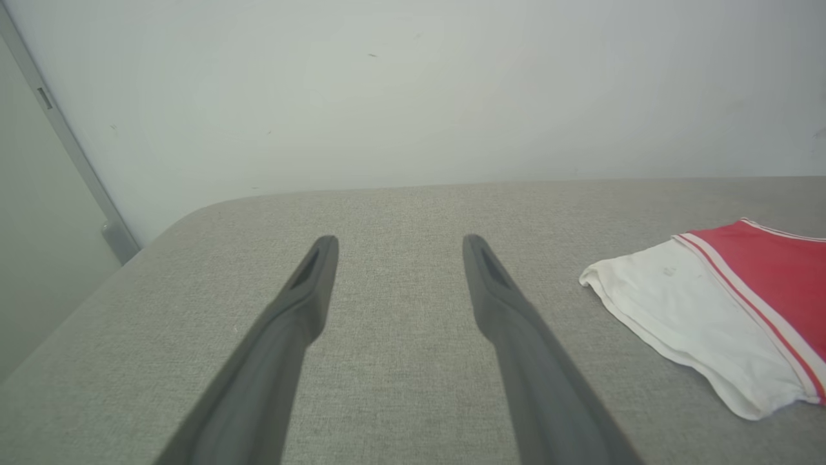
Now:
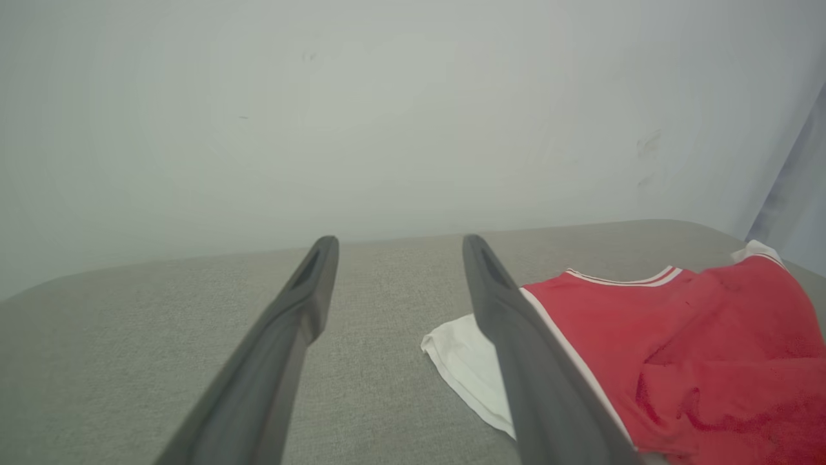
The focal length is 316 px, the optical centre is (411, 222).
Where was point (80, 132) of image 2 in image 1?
[231, 74]
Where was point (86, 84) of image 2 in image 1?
[235, 28]
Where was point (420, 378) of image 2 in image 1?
[582, 308]
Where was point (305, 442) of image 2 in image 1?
[475, 349]
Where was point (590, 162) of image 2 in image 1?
[756, 103]
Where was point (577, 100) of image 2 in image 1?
[750, 24]
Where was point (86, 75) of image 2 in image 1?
[235, 19]
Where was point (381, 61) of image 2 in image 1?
out of view
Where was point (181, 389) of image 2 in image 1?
[351, 292]
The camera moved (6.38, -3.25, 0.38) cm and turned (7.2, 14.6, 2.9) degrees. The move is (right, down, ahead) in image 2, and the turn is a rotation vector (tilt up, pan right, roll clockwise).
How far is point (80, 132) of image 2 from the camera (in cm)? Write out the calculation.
Same point in image 1: (231, 74)
Lens distortion: too large to triangulate
Depth ≈ 45.2 cm
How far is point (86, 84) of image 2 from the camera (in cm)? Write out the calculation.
Same point in image 1: (235, 28)
Lens distortion: too large to triangulate
Depth ≈ 43.0 cm
